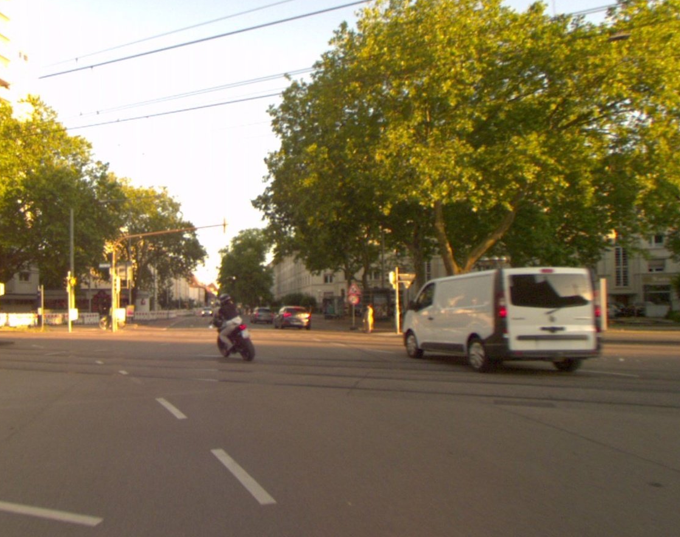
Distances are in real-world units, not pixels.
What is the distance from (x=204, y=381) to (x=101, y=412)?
127 inches

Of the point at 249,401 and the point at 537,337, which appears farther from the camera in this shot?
the point at 537,337

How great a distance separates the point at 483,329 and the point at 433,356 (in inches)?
95.4

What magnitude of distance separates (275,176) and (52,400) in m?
24.6

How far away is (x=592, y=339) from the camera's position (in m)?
10.4

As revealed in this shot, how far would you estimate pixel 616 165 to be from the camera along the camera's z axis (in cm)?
3500

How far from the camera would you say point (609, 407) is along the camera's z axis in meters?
9.06

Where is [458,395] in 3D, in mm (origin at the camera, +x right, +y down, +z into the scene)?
(1689, 2018, 9550)

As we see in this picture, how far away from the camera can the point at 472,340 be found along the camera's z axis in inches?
465

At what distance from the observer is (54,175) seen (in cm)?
4132

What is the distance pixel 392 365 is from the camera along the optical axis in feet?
45.4

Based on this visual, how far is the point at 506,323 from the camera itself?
35.4 ft

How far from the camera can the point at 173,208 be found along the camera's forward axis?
7216 cm

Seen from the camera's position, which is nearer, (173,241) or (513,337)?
(513,337)

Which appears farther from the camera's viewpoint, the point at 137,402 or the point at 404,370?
the point at 404,370

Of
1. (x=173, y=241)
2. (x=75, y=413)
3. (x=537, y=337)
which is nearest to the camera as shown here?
(x=75, y=413)

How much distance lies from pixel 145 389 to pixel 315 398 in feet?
9.80

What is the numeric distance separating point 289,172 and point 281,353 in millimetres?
15955

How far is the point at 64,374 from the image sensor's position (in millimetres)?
10786

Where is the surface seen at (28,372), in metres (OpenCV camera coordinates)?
(-6.97, 2.31, 10.99)

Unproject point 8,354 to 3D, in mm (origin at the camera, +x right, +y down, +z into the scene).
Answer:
(-10017, 2584, 14724)

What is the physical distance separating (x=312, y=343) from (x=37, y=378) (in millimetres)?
11761

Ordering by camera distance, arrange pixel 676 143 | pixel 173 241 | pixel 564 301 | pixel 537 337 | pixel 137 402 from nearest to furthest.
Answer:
pixel 137 402, pixel 537 337, pixel 564 301, pixel 676 143, pixel 173 241
